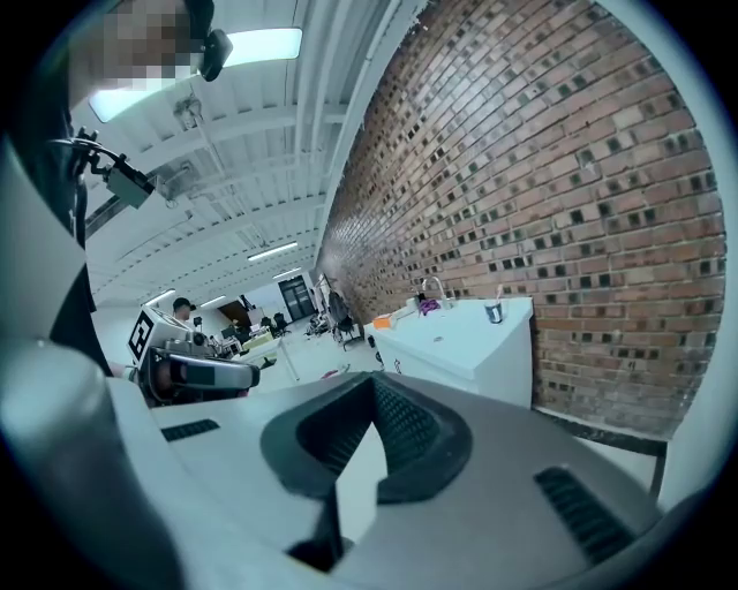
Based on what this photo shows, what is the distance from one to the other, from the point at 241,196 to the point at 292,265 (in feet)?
9.970

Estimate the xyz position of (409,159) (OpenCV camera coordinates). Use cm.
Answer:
(25.1, -85.1, 94.7)

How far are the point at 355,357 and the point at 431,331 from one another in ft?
6.916

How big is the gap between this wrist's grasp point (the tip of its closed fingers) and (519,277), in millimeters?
888

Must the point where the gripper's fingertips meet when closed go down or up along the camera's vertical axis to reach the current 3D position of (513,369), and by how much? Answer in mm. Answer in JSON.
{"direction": "down", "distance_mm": 275}

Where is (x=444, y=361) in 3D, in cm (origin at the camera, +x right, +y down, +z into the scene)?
(26.5, 25.1, 57.4)

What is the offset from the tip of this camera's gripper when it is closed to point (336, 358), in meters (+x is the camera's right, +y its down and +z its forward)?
(-0.608, 1.138, 2.824)

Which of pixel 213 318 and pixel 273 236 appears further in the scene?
pixel 213 318

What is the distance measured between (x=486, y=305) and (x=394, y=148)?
1164 millimetres

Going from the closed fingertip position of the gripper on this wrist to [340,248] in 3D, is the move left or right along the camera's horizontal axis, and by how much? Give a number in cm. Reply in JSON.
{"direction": "left", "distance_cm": 51.9}

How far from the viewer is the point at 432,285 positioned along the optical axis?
48.65 inches

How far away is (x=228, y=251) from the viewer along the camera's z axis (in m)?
3.466

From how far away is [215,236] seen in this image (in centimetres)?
235.9

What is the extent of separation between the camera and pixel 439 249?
1052 millimetres

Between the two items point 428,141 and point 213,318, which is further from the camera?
point 213,318

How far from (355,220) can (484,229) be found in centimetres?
158.8

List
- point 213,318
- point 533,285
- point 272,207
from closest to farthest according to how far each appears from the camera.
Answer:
point 533,285 < point 272,207 < point 213,318

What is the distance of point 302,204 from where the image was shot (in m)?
2.898

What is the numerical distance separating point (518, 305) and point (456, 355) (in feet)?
1.388

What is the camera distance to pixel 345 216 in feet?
7.413

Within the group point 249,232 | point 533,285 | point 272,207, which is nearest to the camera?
point 533,285

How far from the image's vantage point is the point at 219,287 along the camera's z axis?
4.291 meters

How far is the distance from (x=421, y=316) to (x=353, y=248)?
62.10 inches

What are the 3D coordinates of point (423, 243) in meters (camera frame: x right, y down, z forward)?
(0.370, -0.337, 1.165)

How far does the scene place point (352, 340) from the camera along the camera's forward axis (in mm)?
3505

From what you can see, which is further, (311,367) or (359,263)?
(311,367)

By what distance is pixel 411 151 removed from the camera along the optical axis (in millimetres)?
909
